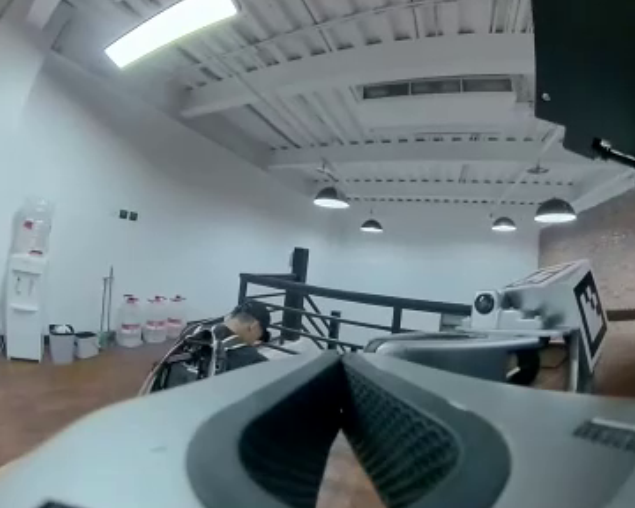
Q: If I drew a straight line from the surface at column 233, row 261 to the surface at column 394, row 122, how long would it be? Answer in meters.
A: 4.02 meters
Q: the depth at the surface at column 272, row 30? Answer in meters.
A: 2.39 meters
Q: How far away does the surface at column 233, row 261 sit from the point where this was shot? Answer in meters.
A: 5.43 meters
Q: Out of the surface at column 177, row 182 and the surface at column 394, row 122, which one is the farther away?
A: The surface at column 177, row 182
